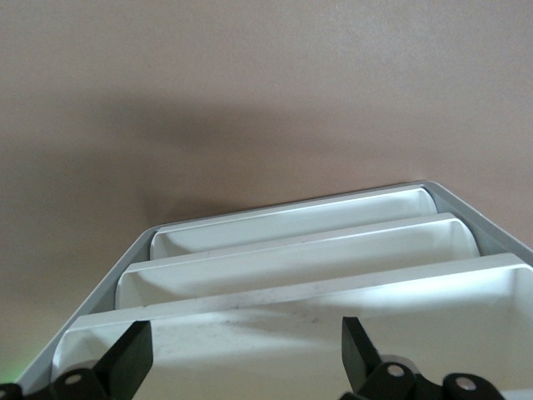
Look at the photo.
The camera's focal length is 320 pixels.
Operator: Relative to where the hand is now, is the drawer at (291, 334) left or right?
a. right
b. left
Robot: a.
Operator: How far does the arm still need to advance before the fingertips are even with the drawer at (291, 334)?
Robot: 0.007 meters
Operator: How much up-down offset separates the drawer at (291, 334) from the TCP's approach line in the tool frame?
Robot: down by 0.008 meters
